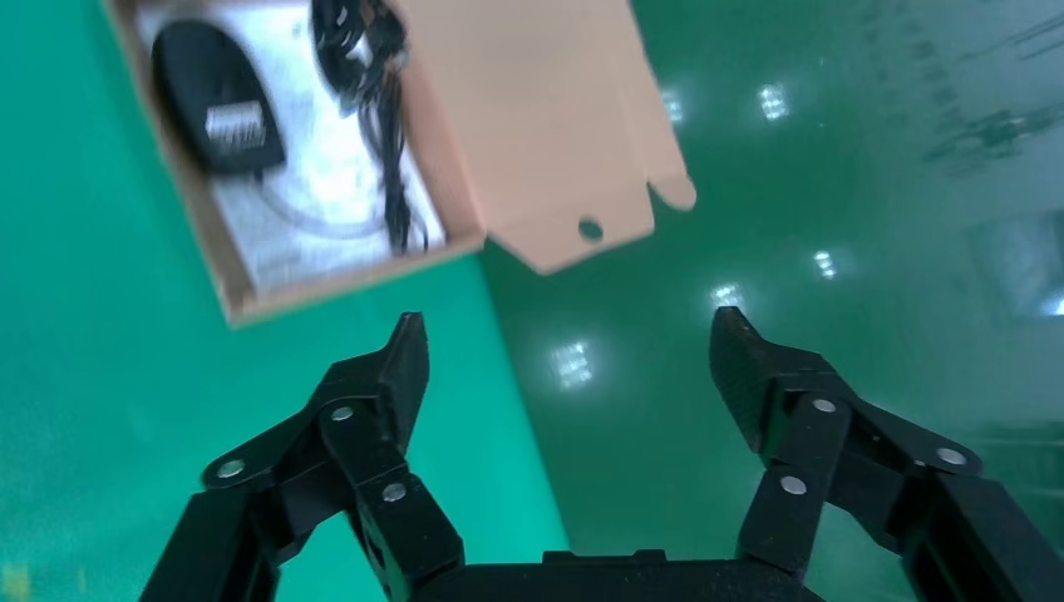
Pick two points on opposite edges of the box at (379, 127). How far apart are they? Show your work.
True size ~ 39.9 cm
Opposite edges: (165, 164), (655, 81)
Size in pixels = sqrt((655 - 165)**2 + (164 - 81)**2) = 497 px
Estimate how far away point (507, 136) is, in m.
0.415
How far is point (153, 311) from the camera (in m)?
0.334
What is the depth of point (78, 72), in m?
0.332
